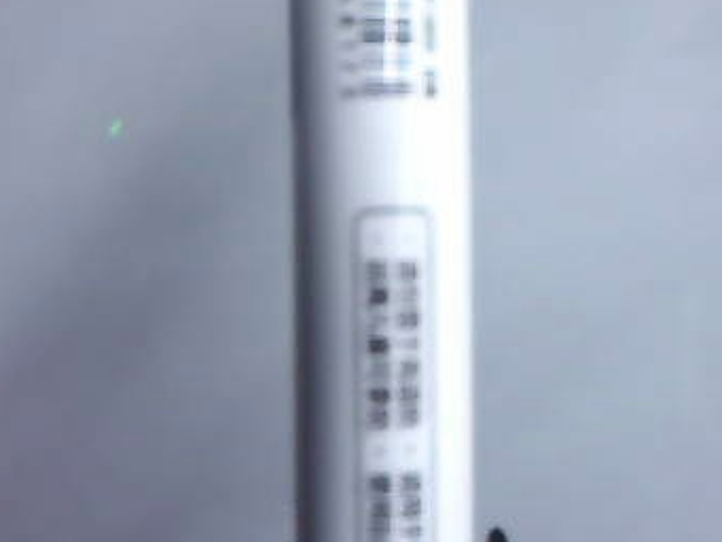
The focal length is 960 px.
Input: The point at (428, 335) and the marker pen near (382, 219): distance, in centimeters?
Output: Somewhere around 1.0 centimeters.
Input: Depth reading at the marker pen near (382, 219), in centimeters?
Output: The marker pen near (382, 219) sits about 7.3 centimeters away.
Input: What distance is the point at (428, 335) from the camera at, in centimeters?
Output: Depth: 7.5 centimeters.
Input: Distance of the point at (384, 432) from the lens, in centimeters?
Output: 7.5 centimeters, roughly.
Input: how far away is the point at (392, 87) from the camera in this shot
I need it in centimeters.
Output: Around 7.1 centimeters.
Input: Give me the range from the camera to the point at (373, 496). I need it in centimeters.
Output: Its depth is about 7.6 centimeters.
